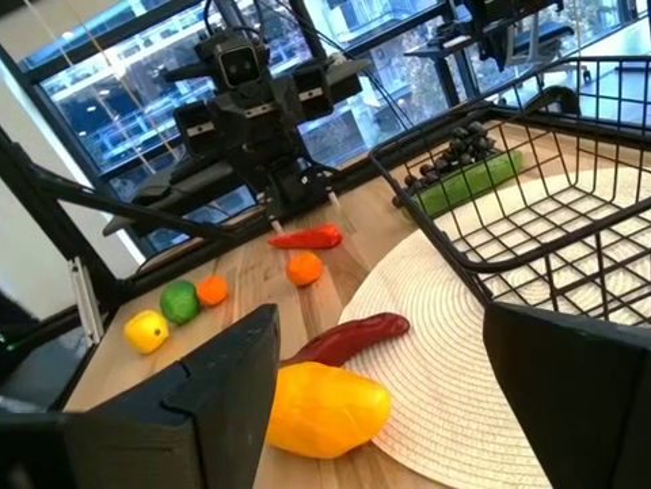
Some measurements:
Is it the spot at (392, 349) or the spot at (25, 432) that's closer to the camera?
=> spot at (25, 432)
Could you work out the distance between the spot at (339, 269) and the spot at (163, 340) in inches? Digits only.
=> 9.7
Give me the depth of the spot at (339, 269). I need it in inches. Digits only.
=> 21.3
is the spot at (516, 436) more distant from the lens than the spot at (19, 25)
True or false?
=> false
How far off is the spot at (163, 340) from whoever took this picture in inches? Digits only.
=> 22.5
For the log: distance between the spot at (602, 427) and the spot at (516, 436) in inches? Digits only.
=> 8.8
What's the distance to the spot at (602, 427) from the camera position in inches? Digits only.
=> 2.6
